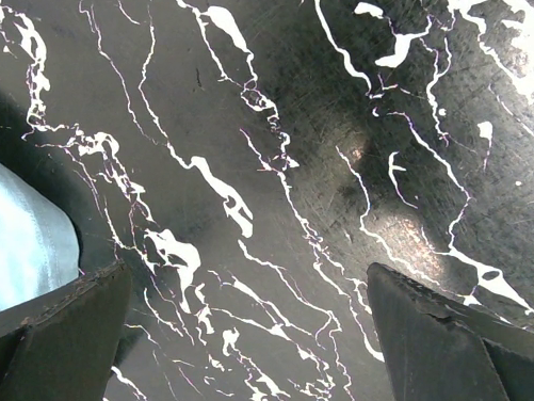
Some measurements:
How far laterally do the gripper fingers have to travel to be aligned with the cloth at column 16, row 241 in cm?
Left 15.5 centimeters
Robot, how far forward along the gripper's axis is the cloth at column 16, row 241 from your fingertips in cm?
8.2 centimeters
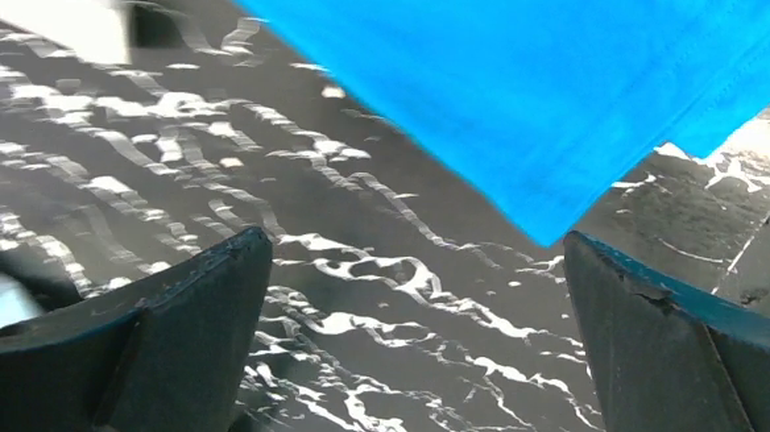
How far laterally do the gripper fingers have to travel to be aligned with the cloth at column 551, row 16 in cm?
Right 5.0 centimeters
Robot, how far forward along the gripper's axis is the cloth at column 551, row 16 from your fingertips in cm?
9.0 centimeters
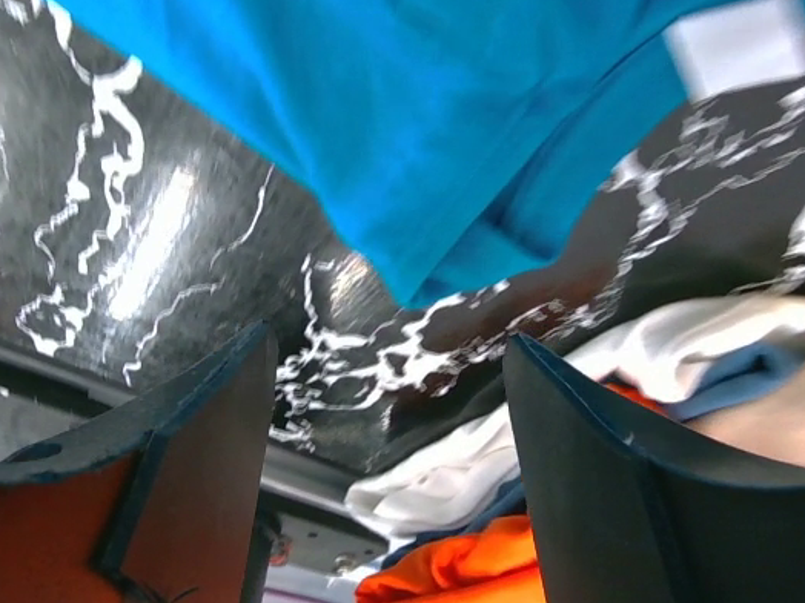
How far laterally do the gripper fingers have to travel to be aligned with the small white label at column 751, row 43 in cm?
Right 8.6 centimeters
Robot, how far forward along the gripper's axis is the cloth at column 444, row 59 from your fingertips in cm?
5.2 centimeters
